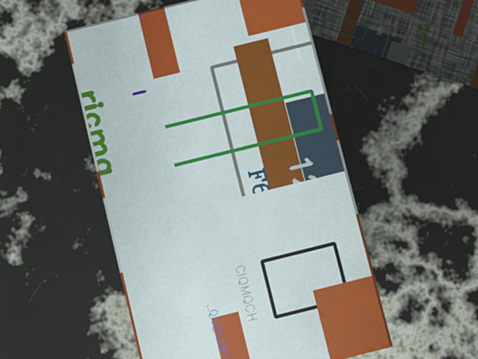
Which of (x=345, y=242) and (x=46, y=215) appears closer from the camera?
(x=345, y=242)

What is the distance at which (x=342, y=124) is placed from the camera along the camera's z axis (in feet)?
1.058

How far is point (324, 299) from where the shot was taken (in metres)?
0.169

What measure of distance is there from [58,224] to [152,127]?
0.538 ft

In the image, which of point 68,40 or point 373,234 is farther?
point 373,234

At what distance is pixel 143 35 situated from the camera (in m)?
0.175

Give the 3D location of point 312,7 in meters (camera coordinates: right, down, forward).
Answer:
(0.132, -0.306, 1.202)

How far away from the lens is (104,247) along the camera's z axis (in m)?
0.319

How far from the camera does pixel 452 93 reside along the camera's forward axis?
32.3 cm

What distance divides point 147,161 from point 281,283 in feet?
0.151

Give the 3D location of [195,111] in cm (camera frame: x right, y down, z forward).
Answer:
(-1.1, -1.7, 17.3)

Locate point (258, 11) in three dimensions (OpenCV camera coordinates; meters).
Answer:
(0.005, -0.044, 0.175)

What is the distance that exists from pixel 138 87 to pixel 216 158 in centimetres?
2.7

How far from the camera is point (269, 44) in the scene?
0.572ft

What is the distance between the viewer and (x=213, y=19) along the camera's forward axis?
175 millimetres

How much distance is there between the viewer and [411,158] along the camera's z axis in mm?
321

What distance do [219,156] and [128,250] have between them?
0.109 feet

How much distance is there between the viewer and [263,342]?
16.8 cm

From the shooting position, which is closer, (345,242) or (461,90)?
(345,242)

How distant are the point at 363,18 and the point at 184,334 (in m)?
1.107

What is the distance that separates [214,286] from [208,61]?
0.057 m
